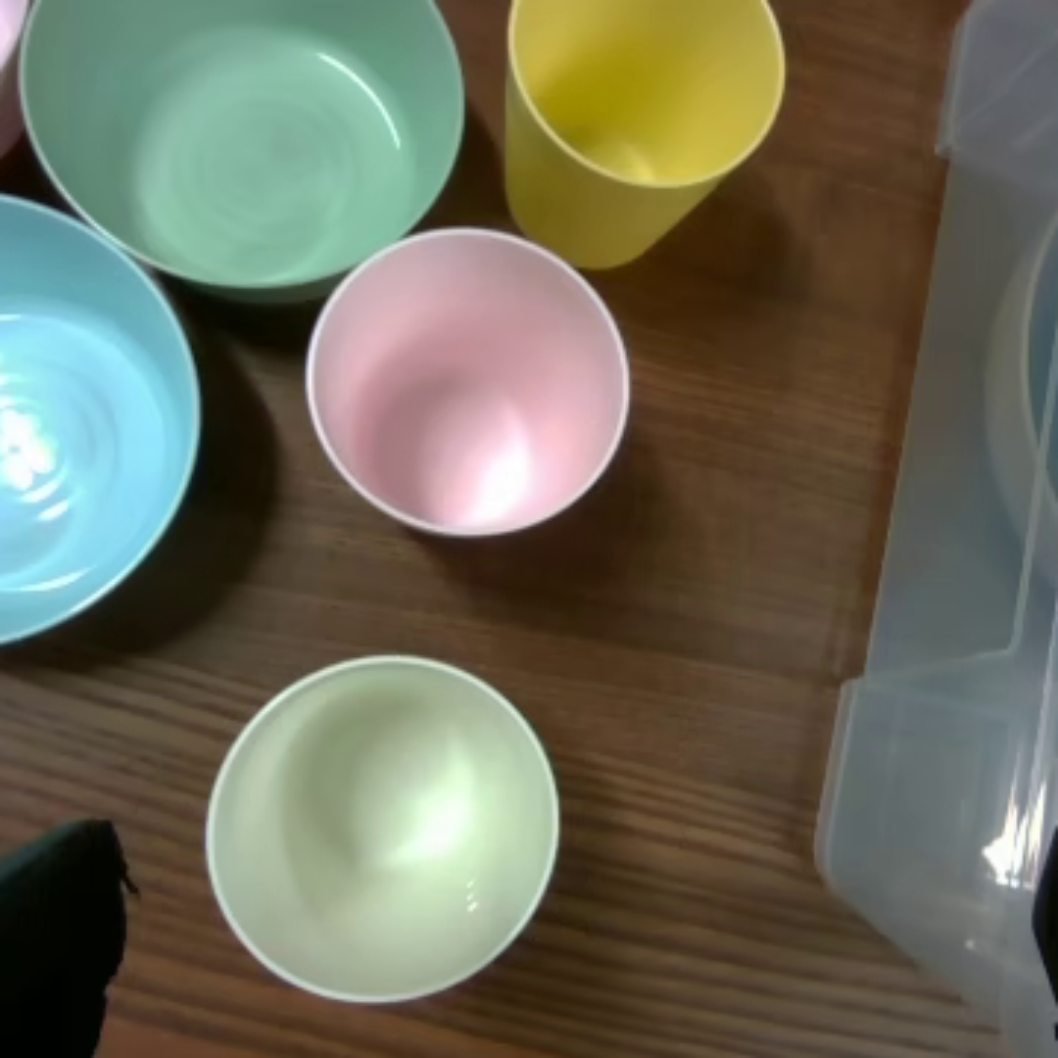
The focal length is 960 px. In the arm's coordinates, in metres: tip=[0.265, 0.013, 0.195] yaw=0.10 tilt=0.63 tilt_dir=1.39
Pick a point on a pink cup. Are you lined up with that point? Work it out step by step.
Pink cup: pixel (462, 383)
Going straight down, the gripper lands at: (459, 741)
Error right in the picture ~ -0.001 m
Error up in the picture ~ 0.111 m
Picture right, in the arm's axes = (cos(yaw), sin(yaw)) = (cos(0.10), sin(0.10)) = (0.995, 0.100)
Picture up, in the arm's axes = (-sin(yaw), cos(yaw)) = (-0.100, 0.995)
Move = error right * picture right + error up * picture up = -0.001 * (0.995, 0.100) + 0.111 * (-0.100, 0.995) = (-0.012, 0.110) m
Goal = tip + move = (0.265, 0.013) + (-0.012, 0.110) = (0.253, 0.123) m
Distance to move = sqrt((-0.012)**2 + 0.110**2) = 0.111 m
Lined up (within 0.02 m)? 0.111 >= 0.02, so no
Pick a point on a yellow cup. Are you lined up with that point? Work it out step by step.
Yellow cup: pixel (645, 119)
Going straight down, the gripper lands at: (459, 741)
Error right in the picture ~ 0.057 m
Error up in the picture ~ 0.204 m
Picture right, in the arm's axes = (cos(yaw), sin(yaw)) = (cos(0.10), sin(0.10)) = (0.995, 0.100)
Picture up, in the arm's axes = (-sin(yaw), cos(yaw)) = (-0.100, 0.995)
Move = error right * picture right + error up * picture up = 0.057 * (0.995, 0.100) + 0.204 * (-0.100, 0.995) = (0.036, 0.209) m
Goal = tip + move = (0.265, 0.013) + (0.036, 0.209) = (0.301, 0.222) m
Distance to move = sqrt(0.036**2 + 0.209**2) = 0.212 m
Lined up (within 0.02 m)? 0.212 >= 0.02, so no
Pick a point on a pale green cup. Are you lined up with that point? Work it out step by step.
Pale green cup: pixel (380, 824)
Going straight down, the gripper lands at: (459, 741)
Error right in the picture ~ -0.022 m
Error up in the picture ~ -0.026 m
Picture right, in the arm's axes = (cos(yaw), sin(yaw)) = (cos(0.10), sin(0.10)) = (0.995, 0.100)
Picture up, in the arm's axes = (-sin(yaw), cos(yaw)) = (-0.100, 0.995)
Move = error right * picture right + error up * picture up = -0.022 * (0.995, 0.100) + (-0.026) * (-0.100, 0.995) = (-0.019, -0.028) m
Goal = tip + move = (0.265, 0.013) + (-0.019, -0.028) = (0.246, -0.015) m
Distance to move = sqrt((-0.019)**2 + (-0.028)**2) = 0.034 m
Lined up (within 0.02 m)? 0.034 >= 0.02, so no
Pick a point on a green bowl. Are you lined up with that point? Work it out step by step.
Green bowl: pixel (242, 133)
Going straight down, the gripper lands at: (459, 741)
Error right in the picture ~ -0.074 m
Error up in the picture ~ 0.191 m
Picture right, in the arm's axes = (cos(yaw), sin(yaw)) = (cos(0.10), sin(0.10)) = (0.995, 0.100)
Picture up, in the arm's axes = (-sin(yaw), cos(yaw)) = (-0.100, 0.995)
Move = error right * picture right + error up * picture up = -0.074 * (0.995, 0.100) + 0.191 * (-0.100, 0.995) = (-0.093, 0.183) m
Goal = tip + move = (0.265, 0.013) + (-0.093, 0.183) = (0.172, 0.196) m
Distance to move = sqrt((-0.093)**2 + 0.183**2) = 0.205 m
Lined up (within 0.02 m)? 0.205 >= 0.02, so no
